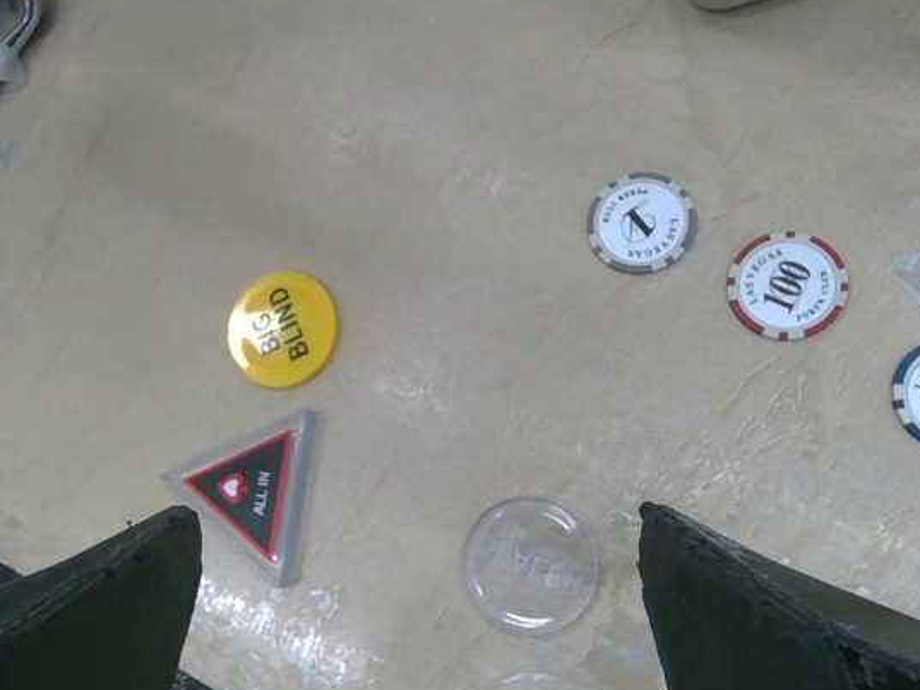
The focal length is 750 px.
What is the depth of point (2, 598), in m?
0.093
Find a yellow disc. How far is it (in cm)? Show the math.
Location: (281, 317)
Edges: (282, 273), (282, 387)
Size in pixels = 387 - 273 = 114 px
Actual size ≈ 4.9 cm
Distance = focal length · actual size / size in pixels = 750 · 4.9 / 114 = 32.2 cm
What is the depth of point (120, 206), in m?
0.350
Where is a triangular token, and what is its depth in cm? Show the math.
Location: (242, 481)
Edges: (237, 441), (293, 564)
Size in pixels = √((293 - 237)² + (564 - 441)²) = 135 px
Actual size ≈ 5.7 cm
Distance = focal length · actual size / size in pixels = 750 · 5.7 / 135 = 31.7 cm
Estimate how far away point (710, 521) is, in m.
0.262
